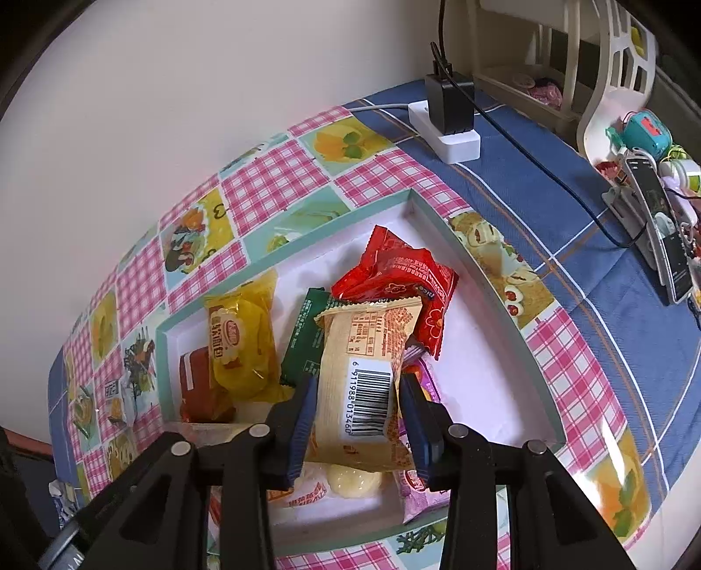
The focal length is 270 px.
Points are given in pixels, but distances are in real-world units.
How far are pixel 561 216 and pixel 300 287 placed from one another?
0.875ft

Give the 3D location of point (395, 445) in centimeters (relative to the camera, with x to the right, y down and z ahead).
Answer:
(1.9, 6.3, 11.3)

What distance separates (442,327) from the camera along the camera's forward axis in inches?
6.41

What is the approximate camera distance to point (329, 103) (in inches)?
13.45

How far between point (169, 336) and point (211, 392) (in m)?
0.11

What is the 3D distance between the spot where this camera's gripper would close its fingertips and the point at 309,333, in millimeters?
68

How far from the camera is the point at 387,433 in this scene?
11.3 cm

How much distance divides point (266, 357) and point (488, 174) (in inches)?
11.00

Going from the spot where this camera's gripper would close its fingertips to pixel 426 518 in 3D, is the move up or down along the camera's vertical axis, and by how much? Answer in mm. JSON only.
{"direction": "down", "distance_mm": 92}

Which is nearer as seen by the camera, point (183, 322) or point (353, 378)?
point (353, 378)

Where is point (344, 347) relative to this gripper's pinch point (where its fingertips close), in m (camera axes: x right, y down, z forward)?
(-0.007, -0.017, 0.002)

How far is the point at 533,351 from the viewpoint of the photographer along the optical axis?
16.5 centimetres

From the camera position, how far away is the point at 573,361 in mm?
153

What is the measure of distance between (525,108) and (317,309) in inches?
17.50

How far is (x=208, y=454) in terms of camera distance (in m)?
0.07

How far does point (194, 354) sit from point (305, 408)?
0.542 feet

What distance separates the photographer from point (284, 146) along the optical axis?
32.2 centimetres

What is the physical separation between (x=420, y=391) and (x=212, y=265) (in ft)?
0.90

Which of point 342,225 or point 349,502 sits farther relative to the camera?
point 342,225

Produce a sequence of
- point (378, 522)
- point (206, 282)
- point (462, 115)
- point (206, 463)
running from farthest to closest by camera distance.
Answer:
point (206, 282)
point (462, 115)
point (378, 522)
point (206, 463)

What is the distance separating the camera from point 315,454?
119 millimetres

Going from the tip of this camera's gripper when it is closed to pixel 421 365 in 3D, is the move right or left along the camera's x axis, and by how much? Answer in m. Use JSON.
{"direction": "right", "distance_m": 0.038}

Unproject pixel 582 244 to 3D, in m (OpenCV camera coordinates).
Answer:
(0.217, -0.062, 0.185)

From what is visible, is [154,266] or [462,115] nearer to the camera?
[462,115]

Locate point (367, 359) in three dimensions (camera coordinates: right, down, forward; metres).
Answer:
(0.006, 0.024, 0.127)

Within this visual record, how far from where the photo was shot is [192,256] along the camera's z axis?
293 millimetres

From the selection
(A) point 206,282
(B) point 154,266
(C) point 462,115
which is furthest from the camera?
(B) point 154,266
